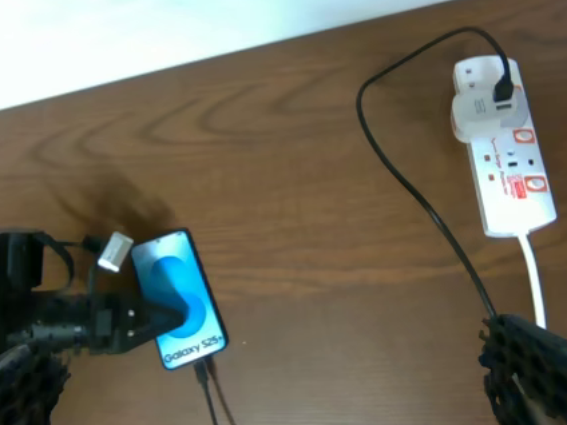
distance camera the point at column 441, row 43 55.0 cm
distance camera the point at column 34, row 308 42.6 cm
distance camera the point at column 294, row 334 49.0 cm
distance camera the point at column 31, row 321 42.1 cm
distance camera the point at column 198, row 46 60.5 cm
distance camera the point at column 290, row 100 57.7 cm
